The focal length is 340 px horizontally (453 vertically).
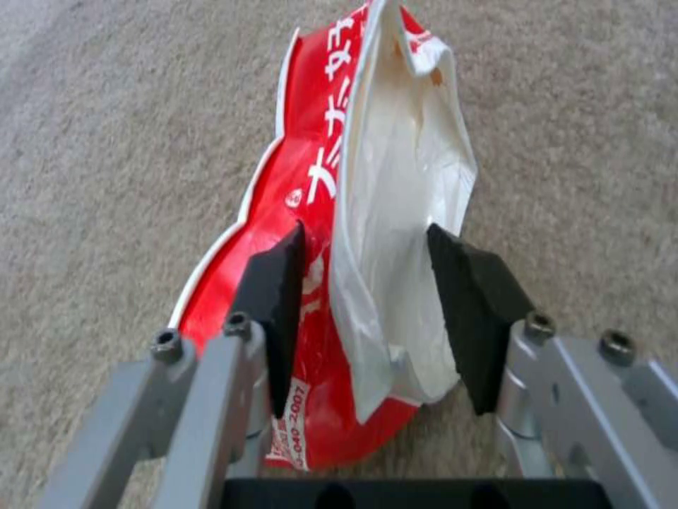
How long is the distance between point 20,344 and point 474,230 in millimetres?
220

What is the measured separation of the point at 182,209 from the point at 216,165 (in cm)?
2.5

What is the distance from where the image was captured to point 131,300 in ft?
0.533

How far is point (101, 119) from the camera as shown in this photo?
0.757 ft

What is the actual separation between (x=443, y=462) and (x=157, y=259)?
0.477 ft

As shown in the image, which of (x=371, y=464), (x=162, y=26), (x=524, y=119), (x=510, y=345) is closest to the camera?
(x=510, y=345)

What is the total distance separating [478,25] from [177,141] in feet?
0.563

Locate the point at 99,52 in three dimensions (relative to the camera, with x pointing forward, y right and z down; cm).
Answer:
(26.9, -19.1, -12.0)

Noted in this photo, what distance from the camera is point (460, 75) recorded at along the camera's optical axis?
0.528ft

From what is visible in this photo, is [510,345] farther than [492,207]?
No

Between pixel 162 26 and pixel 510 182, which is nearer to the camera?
pixel 510 182

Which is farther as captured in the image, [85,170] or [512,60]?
[85,170]

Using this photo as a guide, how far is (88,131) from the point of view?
0.752ft

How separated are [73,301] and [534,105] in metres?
0.230

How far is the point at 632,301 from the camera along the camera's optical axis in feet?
0.348

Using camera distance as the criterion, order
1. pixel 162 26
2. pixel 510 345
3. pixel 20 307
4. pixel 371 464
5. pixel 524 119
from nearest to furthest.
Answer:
pixel 510 345
pixel 371 464
pixel 524 119
pixel 20 307
pixel 162 26

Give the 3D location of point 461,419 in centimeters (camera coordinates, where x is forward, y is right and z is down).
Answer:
(11.0, 3.9, 4.0)

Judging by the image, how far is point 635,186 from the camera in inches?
4.70

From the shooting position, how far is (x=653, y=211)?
115 mm

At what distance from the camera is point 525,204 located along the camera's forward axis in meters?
0.128

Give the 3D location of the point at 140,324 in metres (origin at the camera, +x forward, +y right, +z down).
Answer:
(0.156, -0.091, 0.025)

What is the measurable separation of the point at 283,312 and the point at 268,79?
5.77 inches

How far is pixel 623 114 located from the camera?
0.431 feet
